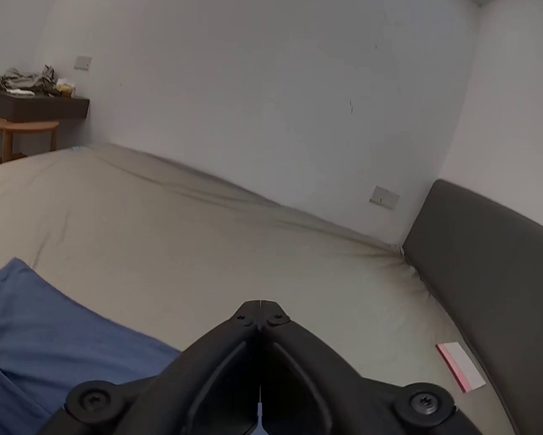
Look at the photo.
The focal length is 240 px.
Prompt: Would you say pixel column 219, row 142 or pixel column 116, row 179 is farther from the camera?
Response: The more distant is pixel column 219, row 142.

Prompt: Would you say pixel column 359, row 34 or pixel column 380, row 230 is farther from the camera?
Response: The more distant is pixel column 380, row 230.

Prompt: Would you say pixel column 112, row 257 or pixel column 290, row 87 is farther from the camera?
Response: The more distant is pixel column 290, row 87.

